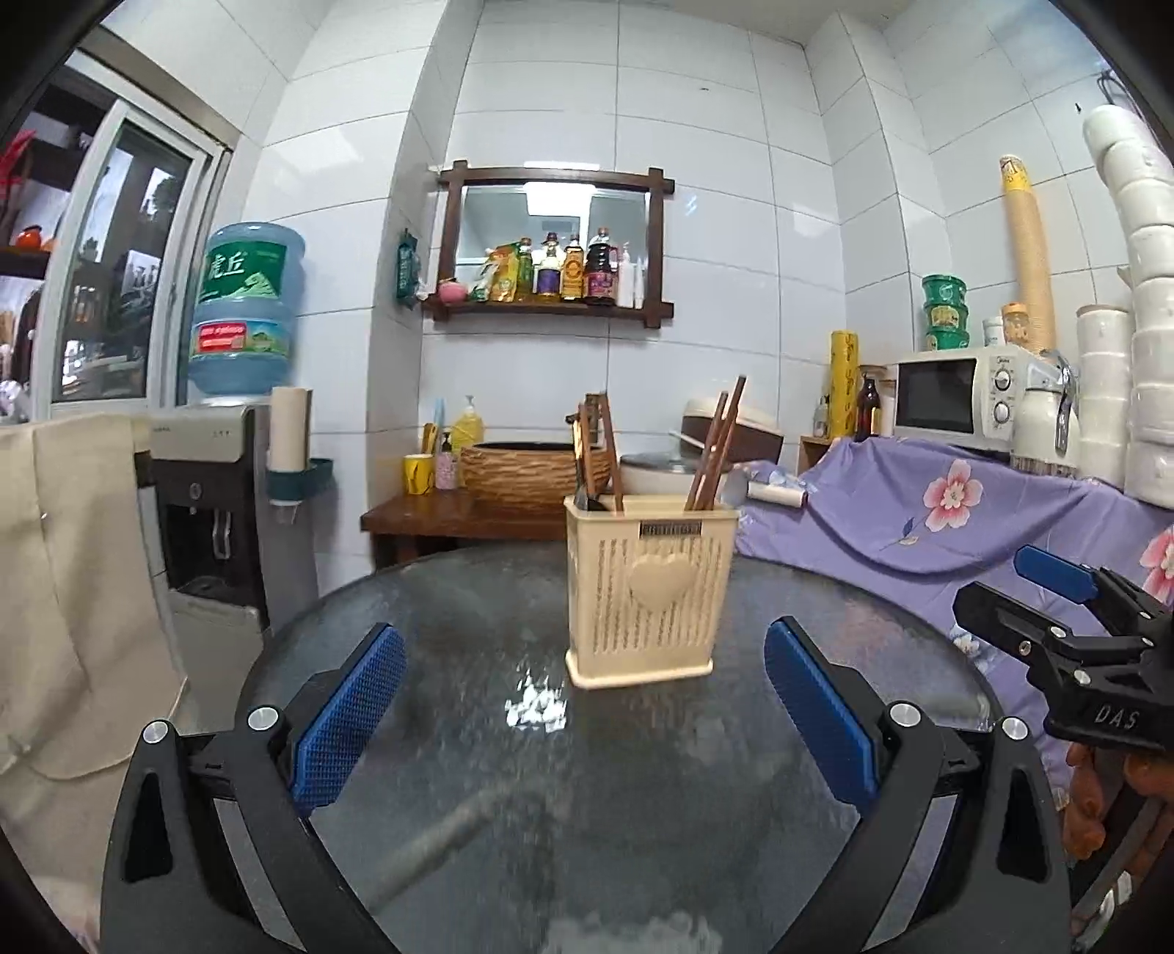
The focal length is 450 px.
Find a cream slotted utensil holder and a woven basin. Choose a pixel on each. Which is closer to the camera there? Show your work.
Cream slotted utensil holder: pixel (650, 588), depth: about 36.0 cm
Woven basin: pixel (529, 474), depth: about 97.4 cm
Comparison: 36.0 < 97.4
Closer to the camera: cream slotted utensil holder
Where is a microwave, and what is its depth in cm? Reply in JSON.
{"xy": [962, 397], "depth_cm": 79.2}
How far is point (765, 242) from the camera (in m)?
1.327
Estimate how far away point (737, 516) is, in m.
0.362
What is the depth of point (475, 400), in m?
1.360
